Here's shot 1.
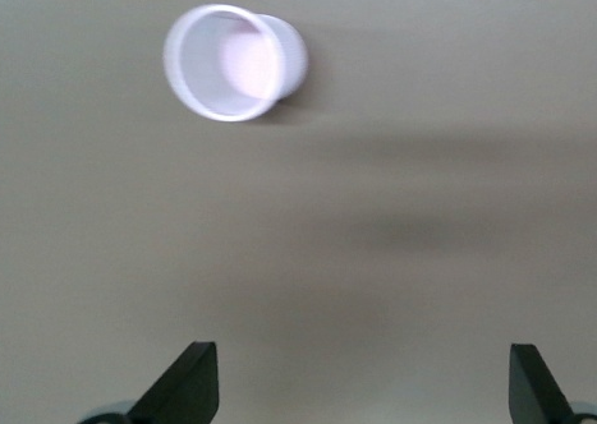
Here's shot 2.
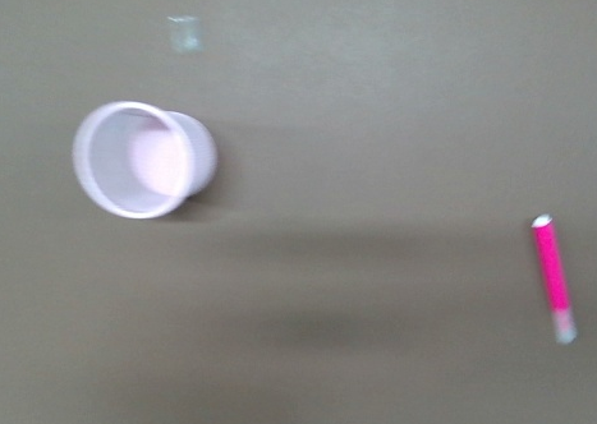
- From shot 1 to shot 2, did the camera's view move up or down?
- up
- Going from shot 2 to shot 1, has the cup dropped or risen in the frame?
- risen
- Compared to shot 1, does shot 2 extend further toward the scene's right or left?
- right
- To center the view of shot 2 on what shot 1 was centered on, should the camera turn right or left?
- left
